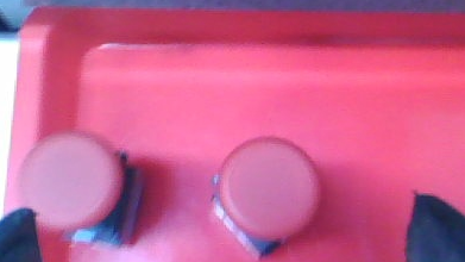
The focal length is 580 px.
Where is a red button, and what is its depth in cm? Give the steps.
Pixel: (71, 173)
Edges: (19, 181), (121, 181)
Apparent size = 121 - 19 = 102 px
Physical size ~ 3.7 cm
Distance from the camera = focal length * physical size / apparent size = 580 * 3.7 / 102 = 21.0 cm
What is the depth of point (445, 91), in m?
0.304
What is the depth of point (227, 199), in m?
0.213
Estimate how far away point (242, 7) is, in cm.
25.9
